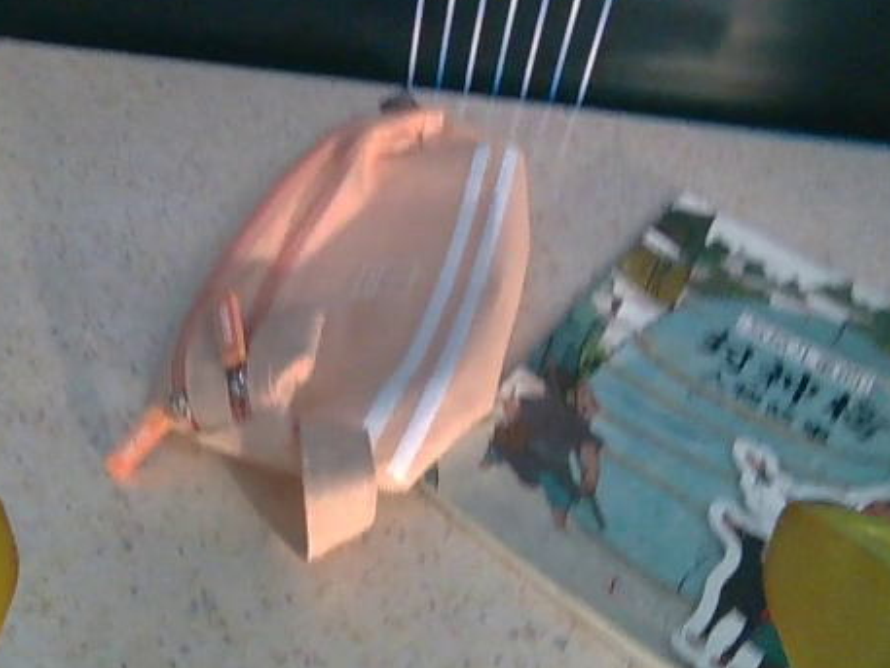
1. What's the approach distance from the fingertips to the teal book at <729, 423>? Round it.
Approximately 0.17 metres.
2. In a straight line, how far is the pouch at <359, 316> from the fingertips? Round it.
0.20 metres, roughly.
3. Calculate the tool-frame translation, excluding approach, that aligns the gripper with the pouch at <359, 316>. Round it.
Go 0.01 metres left and 0.08 metres down.
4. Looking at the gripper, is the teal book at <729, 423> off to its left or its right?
The teal book at <729, 423>? right.
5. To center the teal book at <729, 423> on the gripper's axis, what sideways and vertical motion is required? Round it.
Go 0.13 metres right and 0.11 metres down.
